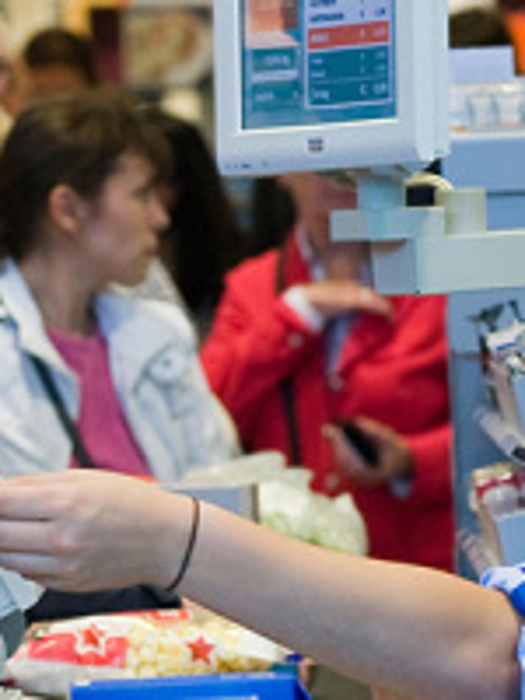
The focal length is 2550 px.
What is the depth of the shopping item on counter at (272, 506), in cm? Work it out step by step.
Edges: (198, 469), (366, 553)
Real span ≈ 29.1 cm
Span in the image = √((366 - 198)² + (553 - 469)²) = 188 px
Depth = focal length · real span / span in the image = 2550 · 29.1 / 188 = 394.7 cm
